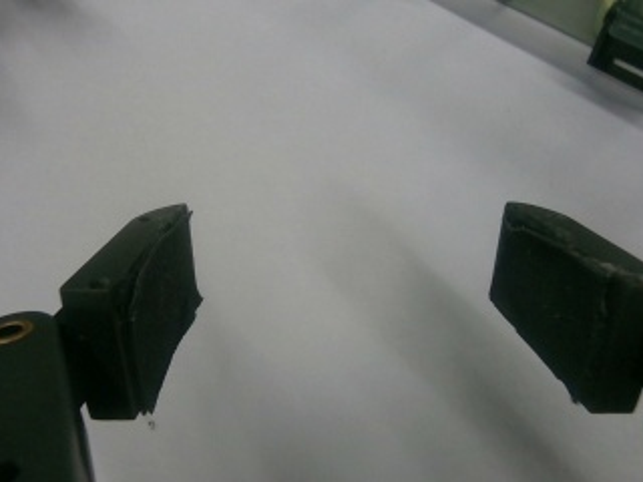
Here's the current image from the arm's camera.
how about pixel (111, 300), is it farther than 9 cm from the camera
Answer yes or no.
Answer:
No.
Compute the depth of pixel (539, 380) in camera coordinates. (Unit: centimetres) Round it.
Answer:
I'd say 12 cm.
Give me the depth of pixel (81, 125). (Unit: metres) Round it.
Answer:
0.22 m.
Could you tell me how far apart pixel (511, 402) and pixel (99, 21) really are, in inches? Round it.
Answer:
Around 11 in, point to point.
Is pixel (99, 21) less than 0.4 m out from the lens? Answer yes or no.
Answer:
Yes.
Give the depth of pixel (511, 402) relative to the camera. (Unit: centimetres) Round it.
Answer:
Its depth is about 12 cm.
